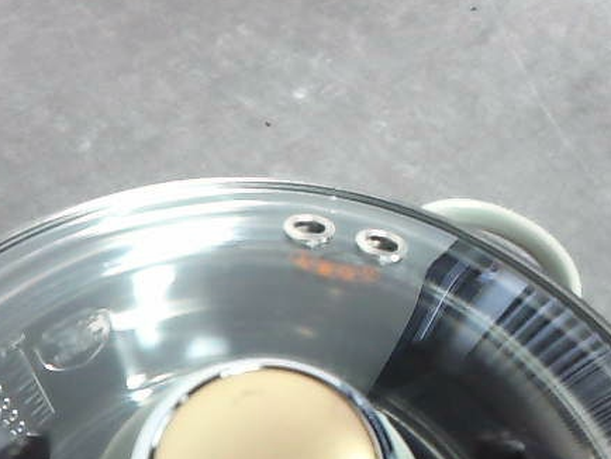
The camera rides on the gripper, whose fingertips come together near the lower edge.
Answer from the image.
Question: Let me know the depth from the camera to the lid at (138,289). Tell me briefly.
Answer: Looks like 0.219 metres.

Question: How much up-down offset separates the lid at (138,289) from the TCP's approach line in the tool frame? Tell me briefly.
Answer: Estimate: 0.005 metres up.

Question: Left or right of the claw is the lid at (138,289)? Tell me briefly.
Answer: That's left.

